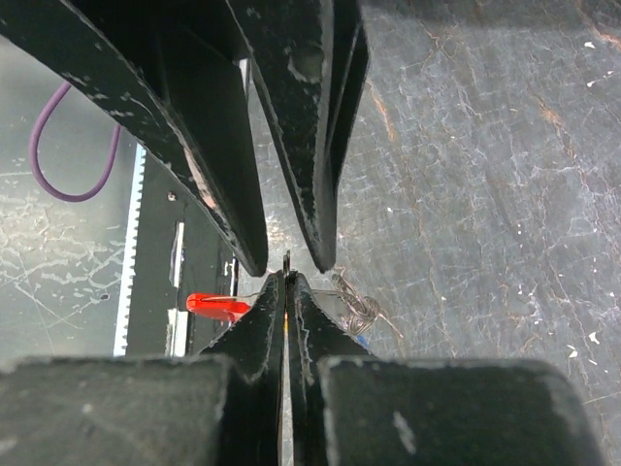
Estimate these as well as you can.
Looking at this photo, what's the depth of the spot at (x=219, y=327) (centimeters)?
~43.6 cm.
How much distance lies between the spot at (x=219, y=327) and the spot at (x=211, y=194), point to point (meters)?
~0.337 m.
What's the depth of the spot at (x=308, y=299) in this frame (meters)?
~0.115 m.
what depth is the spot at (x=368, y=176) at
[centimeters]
~45.9 cm.
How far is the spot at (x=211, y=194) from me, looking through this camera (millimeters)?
~124 mm.
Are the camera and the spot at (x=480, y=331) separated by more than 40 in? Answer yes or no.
No.
